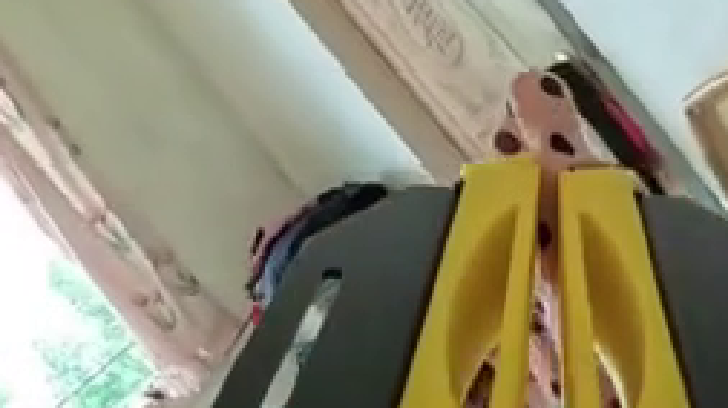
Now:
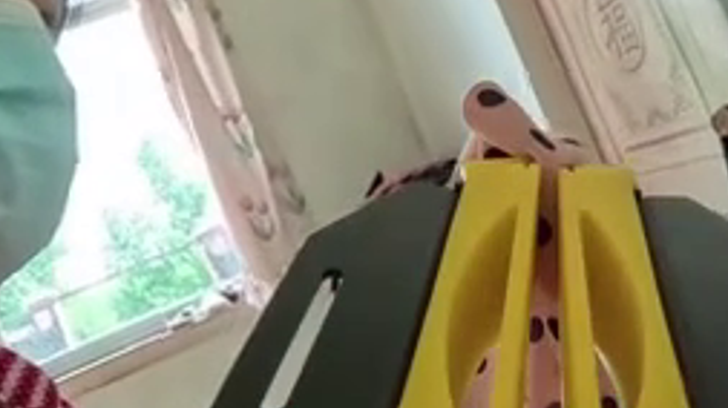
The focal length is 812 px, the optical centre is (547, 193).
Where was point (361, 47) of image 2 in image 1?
[205, 112]
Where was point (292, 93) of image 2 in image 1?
[151, 177]
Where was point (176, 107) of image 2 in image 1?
[42, 226]
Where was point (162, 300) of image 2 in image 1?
out of view
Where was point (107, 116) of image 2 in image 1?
out of view
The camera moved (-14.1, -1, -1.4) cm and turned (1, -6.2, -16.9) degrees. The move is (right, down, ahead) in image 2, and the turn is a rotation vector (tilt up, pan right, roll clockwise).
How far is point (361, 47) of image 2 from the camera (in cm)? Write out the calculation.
Same point in image 1: (205, 112)
Lens distortion: too large to triangulate
Depth by eye ≈ 350.0 cm
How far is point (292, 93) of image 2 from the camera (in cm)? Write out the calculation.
Same point in image 1: (151, 177)
Lens distortion: too large to triangulate
Depth by eye ≈ 337.0 cm
